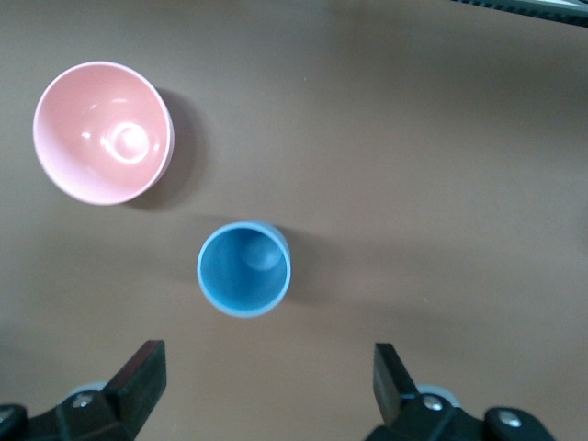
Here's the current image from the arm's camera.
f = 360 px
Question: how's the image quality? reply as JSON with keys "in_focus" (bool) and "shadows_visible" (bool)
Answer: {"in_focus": true, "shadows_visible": true}

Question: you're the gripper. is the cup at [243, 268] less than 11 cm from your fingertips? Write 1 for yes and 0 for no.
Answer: 0

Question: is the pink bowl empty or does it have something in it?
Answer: empty

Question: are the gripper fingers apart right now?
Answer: yes, they're apart

